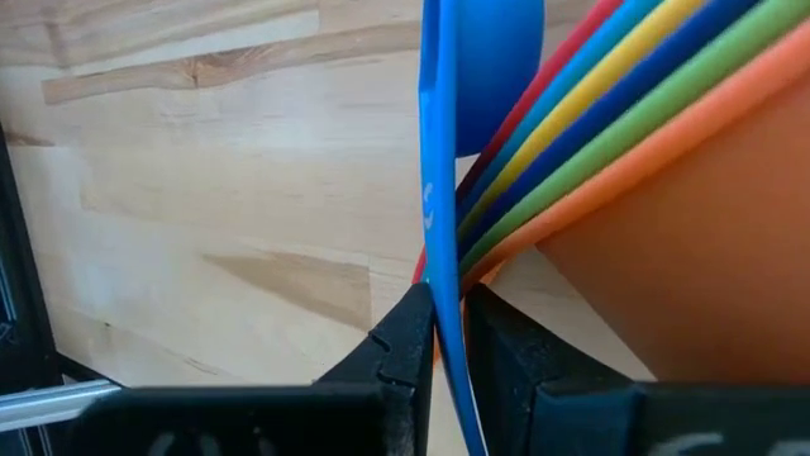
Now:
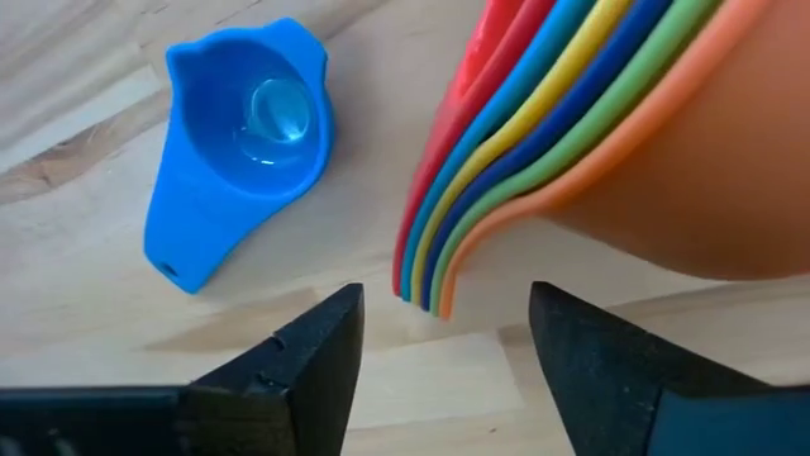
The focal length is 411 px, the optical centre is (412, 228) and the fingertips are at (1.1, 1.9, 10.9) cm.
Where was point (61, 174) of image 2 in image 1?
[207, 78]
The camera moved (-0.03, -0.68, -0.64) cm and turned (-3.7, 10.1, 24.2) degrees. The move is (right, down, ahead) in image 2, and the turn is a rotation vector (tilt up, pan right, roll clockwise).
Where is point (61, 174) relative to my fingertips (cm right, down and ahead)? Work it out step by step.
Match in image 1: (207, 78)
Lens distortion: small
With the camera's turn undone = (207, 78) rotated by (3.7, -10.1, -24.2) degrees = (44, 156)
Disparity in y = 156 − 174 = -18 px
Pixels from centre = 156 − 228 = -72 px
Depth = (focal length × move down − pixels from centre × move ahead) ÷ disparity = (411 × (-0.68) − (-72) × (-0.64)) ÷ (-18) = (-279.48 − 46.08) ÷ (-18) = -325.56 ÷ (-18) = 18.1 cm
Right of the camera ≈ -15.7 cm
Down from the camera ≈ -2.4 cm
Offset = (right, down, depth) − fingertips = (-15.7, -2.4, 18.1) − (1.1, 1.9, 10.9) = (-16.8, -4.3, 7.2) cm
Between the fingers? no
